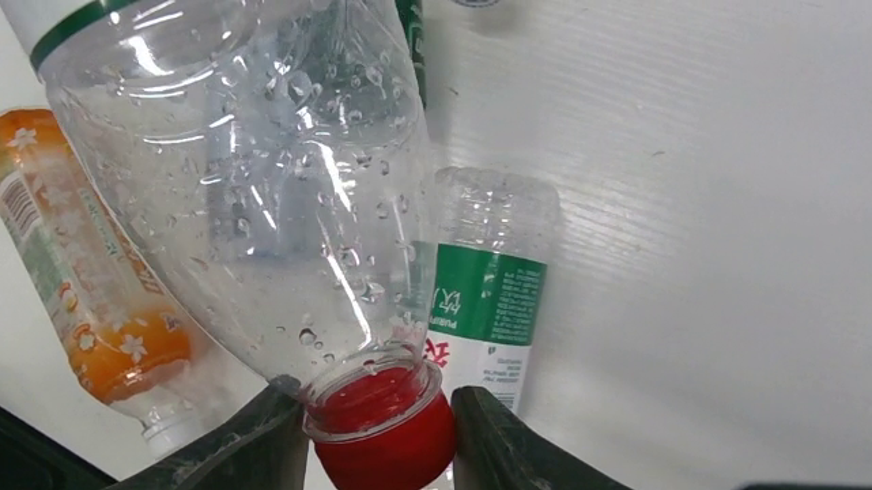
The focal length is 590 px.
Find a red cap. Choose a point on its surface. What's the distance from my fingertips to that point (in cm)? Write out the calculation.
Where the fingertips would meet: at (380, 396), depth ~ 14.9 cm
Red cap: at (380, 466), depth ~ 12.0 cm
Ahead = object depth - fingertip depth = 12.0 - 14.9 = -2.9 cm
Right of the fingertips ~ 0.0 cm
Down from the fingertips ~ 1.1 cm
Straight-line distance = sqrt(ahead**2 + right**2 + down**2) = sqrt((-2.9)**2 + 0.0**2 + 1.1**2) = 3.1 cm
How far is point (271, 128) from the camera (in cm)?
10.7
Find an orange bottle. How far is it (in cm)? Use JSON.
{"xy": [136, 346], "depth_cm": 31.6}
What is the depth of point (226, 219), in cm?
10.8
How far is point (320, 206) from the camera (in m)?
0.112
